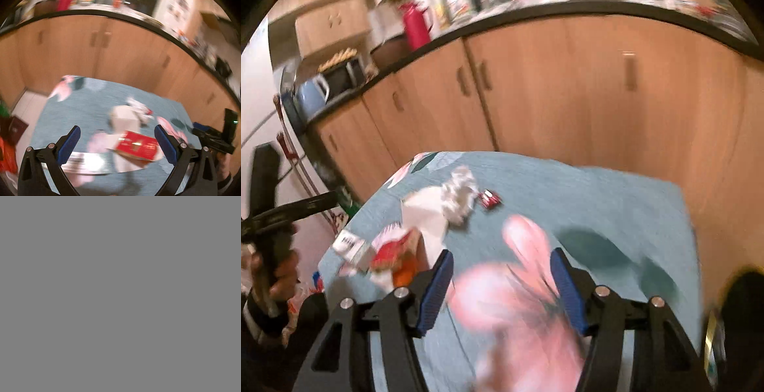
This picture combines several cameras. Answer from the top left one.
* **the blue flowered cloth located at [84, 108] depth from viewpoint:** 21.9 cm
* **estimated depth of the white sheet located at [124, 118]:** 21.5 cm
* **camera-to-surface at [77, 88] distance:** 26.6 cm
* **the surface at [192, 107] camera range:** 61.1 cm
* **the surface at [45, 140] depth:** 13.0 cm
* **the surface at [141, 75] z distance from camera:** 65.1 cm
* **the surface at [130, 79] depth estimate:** 67.4 cm
